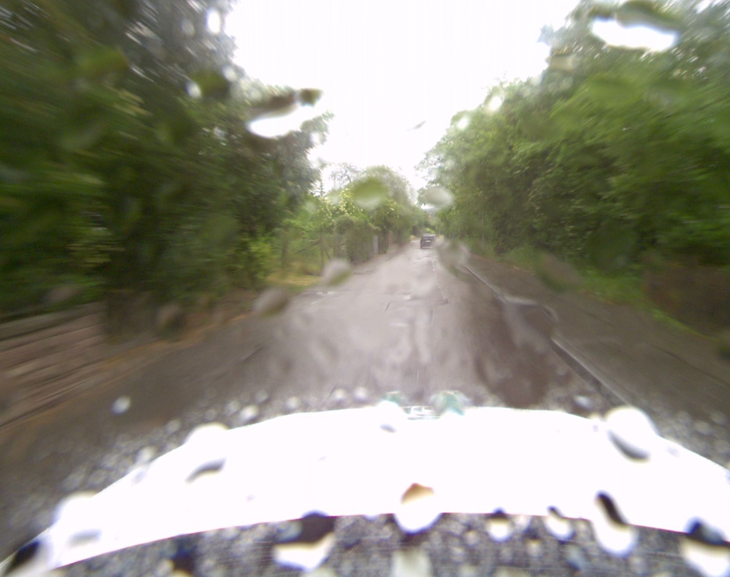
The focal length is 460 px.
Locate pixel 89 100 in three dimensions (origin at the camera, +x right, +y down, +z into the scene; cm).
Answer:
(-246, -169, 433)

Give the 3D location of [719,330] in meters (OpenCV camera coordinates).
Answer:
(4.13, 0.49, 5.07)

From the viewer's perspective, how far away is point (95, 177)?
176 inches

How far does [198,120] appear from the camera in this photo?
28.4ft

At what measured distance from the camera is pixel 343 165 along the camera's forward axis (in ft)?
177

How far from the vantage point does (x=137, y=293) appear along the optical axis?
6.65m

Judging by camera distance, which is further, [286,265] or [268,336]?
[286,265]

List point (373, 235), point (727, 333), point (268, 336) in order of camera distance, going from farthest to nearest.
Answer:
point (373, 235) → point (268, 336) → point (727, 333)

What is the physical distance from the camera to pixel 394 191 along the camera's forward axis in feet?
185

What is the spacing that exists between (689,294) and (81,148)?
7.26 meters

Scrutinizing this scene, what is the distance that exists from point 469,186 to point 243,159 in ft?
51.0

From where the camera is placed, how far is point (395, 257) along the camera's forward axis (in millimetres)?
29588

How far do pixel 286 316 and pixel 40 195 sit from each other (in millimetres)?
5242

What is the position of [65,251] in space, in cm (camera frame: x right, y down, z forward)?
(-286, -39, 485)

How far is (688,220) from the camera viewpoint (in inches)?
203

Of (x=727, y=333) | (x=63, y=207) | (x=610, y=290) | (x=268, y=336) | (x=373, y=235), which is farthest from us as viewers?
(x=373, y=235)

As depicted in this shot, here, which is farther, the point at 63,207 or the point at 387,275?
the point at 387,275

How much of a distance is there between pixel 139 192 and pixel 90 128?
3.80 ft

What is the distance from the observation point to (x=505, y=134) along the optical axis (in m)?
13.9

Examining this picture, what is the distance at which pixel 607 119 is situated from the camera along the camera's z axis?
5689 millimetres

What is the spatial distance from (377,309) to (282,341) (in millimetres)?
2792

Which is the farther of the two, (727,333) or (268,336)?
(268,336)

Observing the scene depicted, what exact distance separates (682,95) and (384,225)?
3107 centimetres
